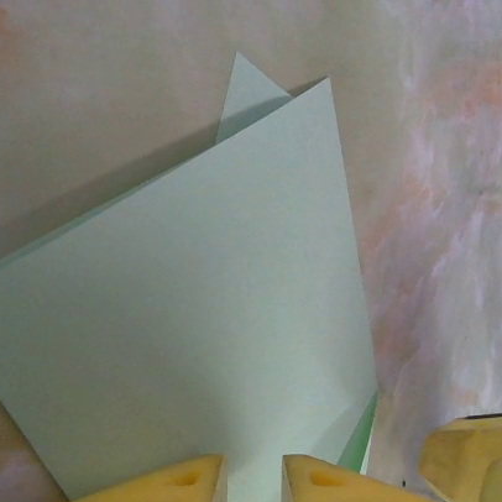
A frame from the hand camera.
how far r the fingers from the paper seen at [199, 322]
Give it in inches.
roughly 1.1 inches

